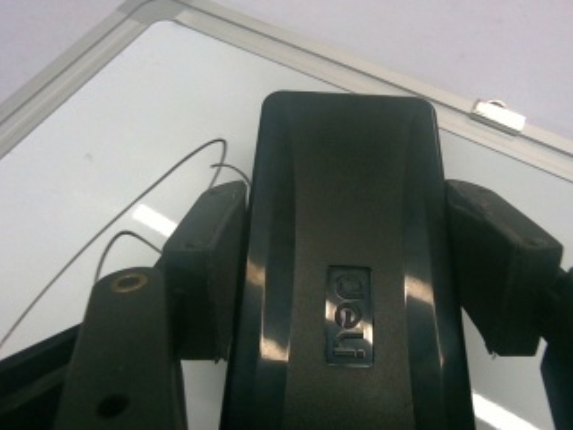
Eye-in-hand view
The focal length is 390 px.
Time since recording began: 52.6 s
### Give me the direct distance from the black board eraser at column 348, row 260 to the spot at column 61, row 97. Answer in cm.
13.2cm

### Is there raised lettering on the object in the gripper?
Yes, there is raised lettering on it.

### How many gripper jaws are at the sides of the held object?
There are two jaws, one on each side.

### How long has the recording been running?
52.6 seconds

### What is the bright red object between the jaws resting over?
The object between the jaws is black, not red, and it is over a white board.

